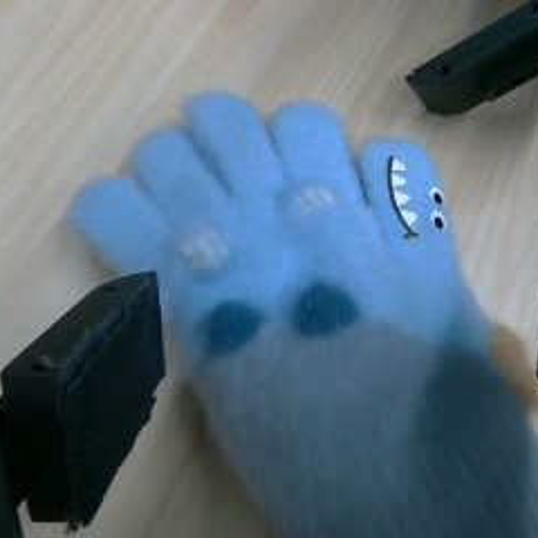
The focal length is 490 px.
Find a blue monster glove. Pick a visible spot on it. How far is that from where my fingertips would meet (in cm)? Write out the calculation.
Where the fingertips would meet: at (350, 301), depth: about 11.4 cm
Blue monster glove: at (379, 442), depth: about 9.0 cm
Forward = object depth - fingertip depth = 9.0 - 11.4 = -2.4 cm
Right of the fingertips: about 0.3 cm
Down from the fingertips: about 2.5 cm
Straight-line distance = sqrt(forward^2 + right^2 + down^2) = sqrt((-2.4)^2 + 0.3^2 + 2.5^2) = 3.5 cm
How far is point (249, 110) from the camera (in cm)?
12.9
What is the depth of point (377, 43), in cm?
17.0
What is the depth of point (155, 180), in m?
0.117
